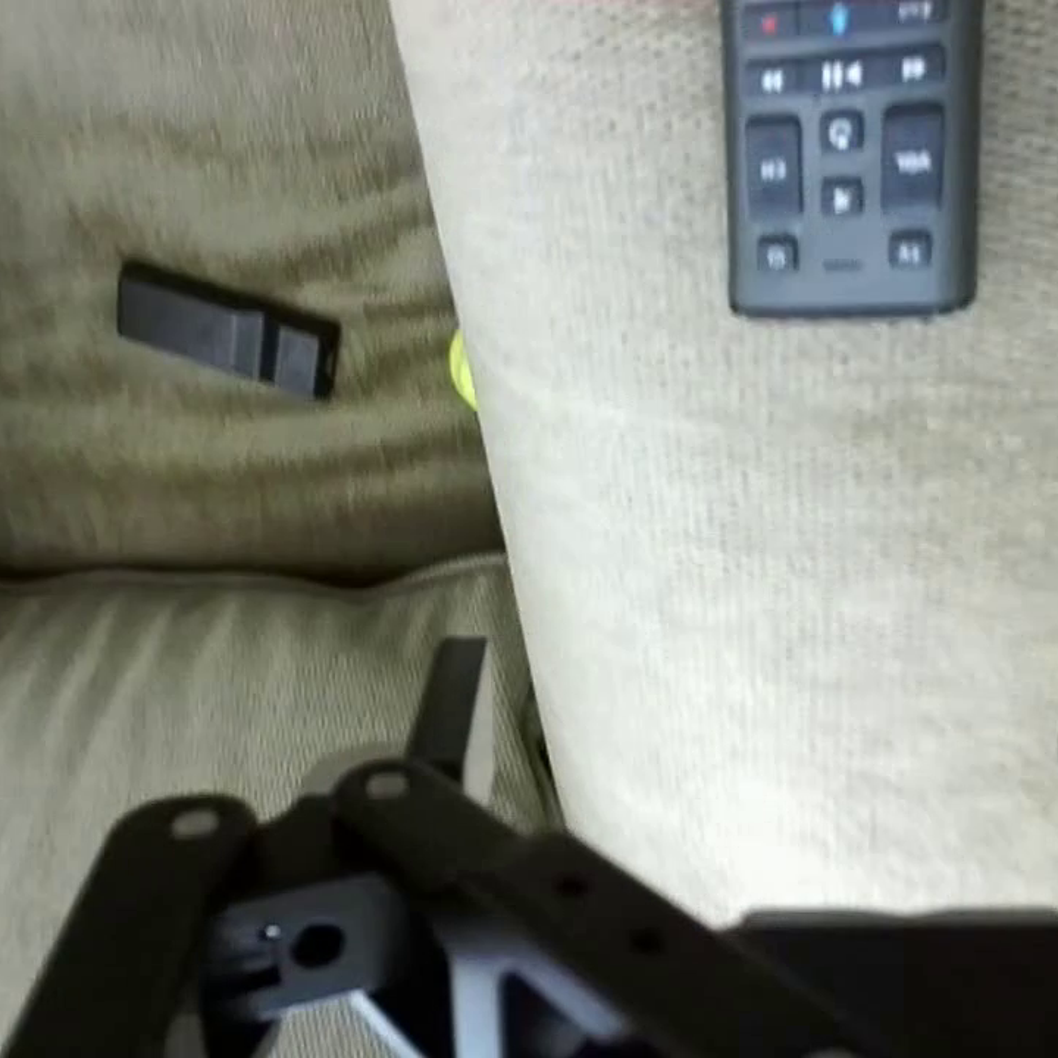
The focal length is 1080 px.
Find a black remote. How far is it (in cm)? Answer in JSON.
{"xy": [851, 71], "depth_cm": 21.0}
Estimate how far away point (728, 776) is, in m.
0.355
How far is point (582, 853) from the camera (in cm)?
9.7
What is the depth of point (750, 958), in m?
0.081
